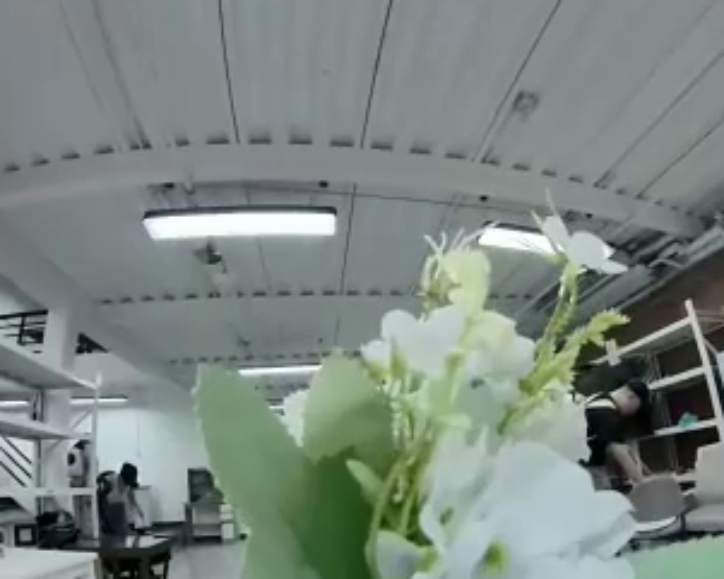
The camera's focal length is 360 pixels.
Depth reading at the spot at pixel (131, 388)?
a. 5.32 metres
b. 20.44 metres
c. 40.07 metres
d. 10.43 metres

a.

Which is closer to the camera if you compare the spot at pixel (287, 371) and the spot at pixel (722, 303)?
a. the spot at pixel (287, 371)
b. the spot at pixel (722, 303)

b.

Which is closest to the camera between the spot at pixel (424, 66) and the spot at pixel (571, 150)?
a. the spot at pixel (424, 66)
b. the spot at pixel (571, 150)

a.

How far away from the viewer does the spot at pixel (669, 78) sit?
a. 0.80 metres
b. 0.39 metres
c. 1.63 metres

c.

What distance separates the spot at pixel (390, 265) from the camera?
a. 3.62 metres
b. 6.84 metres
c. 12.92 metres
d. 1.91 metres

a.

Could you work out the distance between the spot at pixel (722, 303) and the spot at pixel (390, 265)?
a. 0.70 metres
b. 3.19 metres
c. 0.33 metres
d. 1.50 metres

b.

